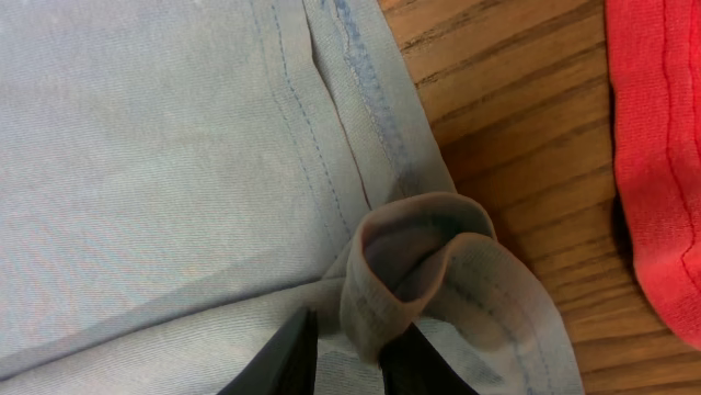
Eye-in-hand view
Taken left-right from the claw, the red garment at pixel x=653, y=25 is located 8 cm to the right.
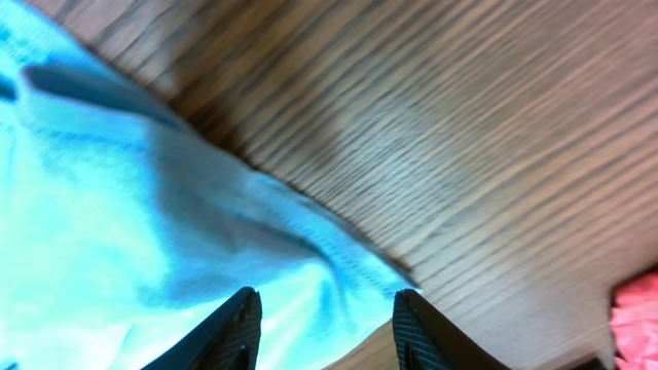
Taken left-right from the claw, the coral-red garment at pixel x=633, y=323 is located 19 cm to the right.
